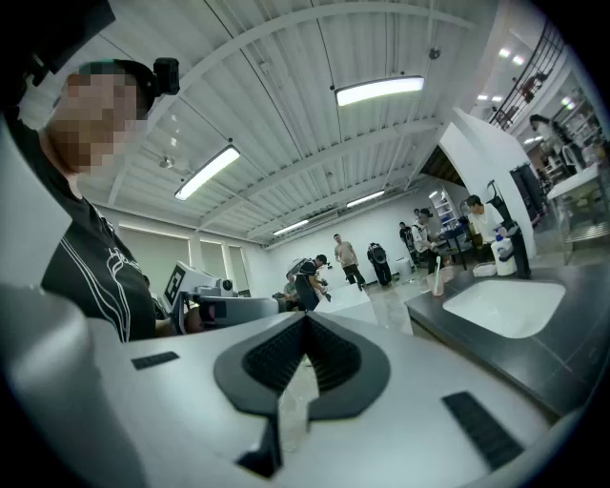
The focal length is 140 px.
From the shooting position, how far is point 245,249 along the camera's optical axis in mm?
4468

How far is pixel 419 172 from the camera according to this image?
10.628 ft

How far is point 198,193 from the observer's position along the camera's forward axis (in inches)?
82.18

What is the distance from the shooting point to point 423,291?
7.037 feet

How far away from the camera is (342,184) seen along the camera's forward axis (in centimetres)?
340.8

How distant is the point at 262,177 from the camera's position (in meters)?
2.35

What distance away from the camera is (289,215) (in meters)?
4.01

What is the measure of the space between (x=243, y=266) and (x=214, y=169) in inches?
129.07

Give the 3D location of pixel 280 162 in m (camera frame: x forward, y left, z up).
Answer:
(2.147, 0.403, 1.294)

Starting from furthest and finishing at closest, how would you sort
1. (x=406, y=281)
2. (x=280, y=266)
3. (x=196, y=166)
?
(x=280, y=266) → (x=406, y=281) → (x=196, y=166)

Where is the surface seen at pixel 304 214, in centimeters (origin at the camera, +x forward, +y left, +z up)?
(392.1, 2.5, 74.4)

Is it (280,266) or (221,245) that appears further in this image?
(280,266)

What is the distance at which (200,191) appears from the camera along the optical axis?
6.797 ft

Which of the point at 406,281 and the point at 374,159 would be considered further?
the point at 406,281

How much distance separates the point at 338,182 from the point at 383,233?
2.27 m

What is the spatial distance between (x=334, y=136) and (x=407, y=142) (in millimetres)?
1789

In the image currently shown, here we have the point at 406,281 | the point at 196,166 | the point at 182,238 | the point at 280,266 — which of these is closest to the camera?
the point at 196,166

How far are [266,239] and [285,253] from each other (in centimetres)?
80.2

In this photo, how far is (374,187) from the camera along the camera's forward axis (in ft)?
12.02

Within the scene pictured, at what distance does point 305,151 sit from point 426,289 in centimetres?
325.9

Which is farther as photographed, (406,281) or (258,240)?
(258,240)

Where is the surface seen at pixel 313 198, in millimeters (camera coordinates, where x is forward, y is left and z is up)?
(3675, -201, 1133)

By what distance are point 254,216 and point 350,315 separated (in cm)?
316.8
